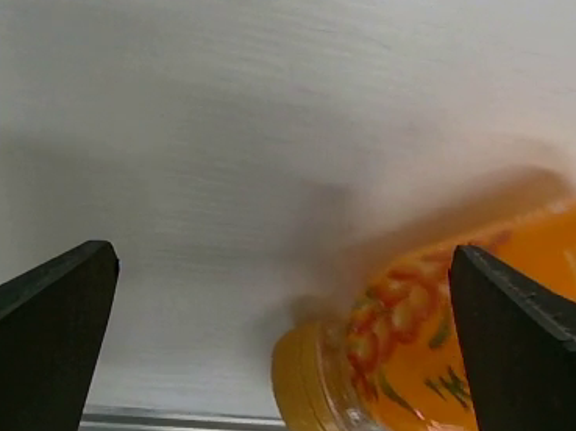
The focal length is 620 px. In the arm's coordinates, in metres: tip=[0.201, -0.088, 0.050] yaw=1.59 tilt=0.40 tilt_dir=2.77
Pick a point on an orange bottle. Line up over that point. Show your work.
Orange bottle: pixel (384, 366)
Where the gripper would land: (263, 175)
Gap right in the image: about 0.029 m
Gap up in the image: about -0.042 m
Image right, in the arm's axes = (cos(yaw), sin(yaw)) = (cos(1.59), sin(1.59)) = (-0.019, 1.000)
Image up, in the arm's axes = (-sin(yaw), cos(yaw)) = (-1.000, -0.019)
Move = gap right * image right + gap up * image up = 0.029 * (-0.019, 1.000) + (-0.042) * (-1.000, -0.019) = (0.041, 0.030) m
Goal = tip + move = (0.201, -0.088) + (0.041, 0.030) = (0.242, -0.058) m
Length of the move = sqrt(0.041^2 + 0.030^2) = 0.051 m
Lined up to begin with (within 0.02 m)? 0.051 >= 0.02, so no
